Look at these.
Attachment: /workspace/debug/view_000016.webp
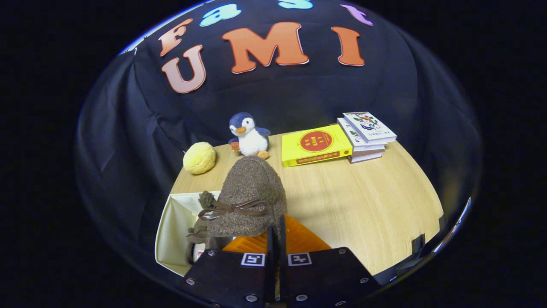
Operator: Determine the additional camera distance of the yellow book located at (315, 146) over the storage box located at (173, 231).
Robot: Approx. 26.1 cm.
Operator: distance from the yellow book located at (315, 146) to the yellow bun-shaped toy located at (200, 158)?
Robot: Approx. 46.7 cm.
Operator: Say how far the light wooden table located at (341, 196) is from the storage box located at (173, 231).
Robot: Approx. 49.4 cm.
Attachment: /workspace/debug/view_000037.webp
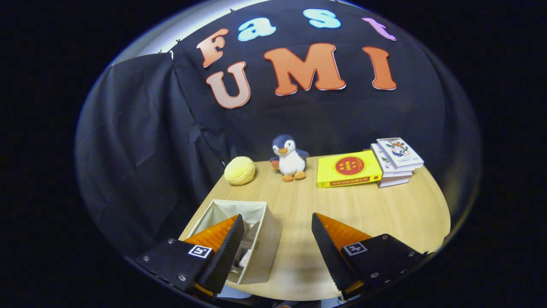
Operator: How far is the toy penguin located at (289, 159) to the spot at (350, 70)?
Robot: Approx. 57.0 cm.
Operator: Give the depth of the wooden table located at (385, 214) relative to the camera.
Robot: Approx. 32.5 cm.
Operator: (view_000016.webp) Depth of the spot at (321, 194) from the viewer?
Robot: Approx. 40.6 cm.
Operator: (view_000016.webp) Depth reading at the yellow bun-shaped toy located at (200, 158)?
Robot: Approx. 52.1 cm.
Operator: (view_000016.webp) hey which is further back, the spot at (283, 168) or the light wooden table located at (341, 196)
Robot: The spot at (283, 168).
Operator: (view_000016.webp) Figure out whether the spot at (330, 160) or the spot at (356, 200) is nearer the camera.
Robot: The spot at (356, 200).
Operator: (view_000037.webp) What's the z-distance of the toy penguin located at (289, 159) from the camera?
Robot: Approx. 58.8 cm.
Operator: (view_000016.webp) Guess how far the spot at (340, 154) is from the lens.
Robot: Approx. 46.1 cm.
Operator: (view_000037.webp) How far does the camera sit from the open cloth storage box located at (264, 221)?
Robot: Approx. 28.8 cm.
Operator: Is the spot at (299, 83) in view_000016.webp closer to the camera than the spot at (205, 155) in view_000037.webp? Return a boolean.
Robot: True
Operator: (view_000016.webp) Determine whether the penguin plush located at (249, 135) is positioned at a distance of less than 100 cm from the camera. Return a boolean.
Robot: True
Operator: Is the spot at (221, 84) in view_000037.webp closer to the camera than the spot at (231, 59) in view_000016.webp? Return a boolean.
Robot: False
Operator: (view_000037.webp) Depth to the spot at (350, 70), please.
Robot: Approx. 46.3 cm.
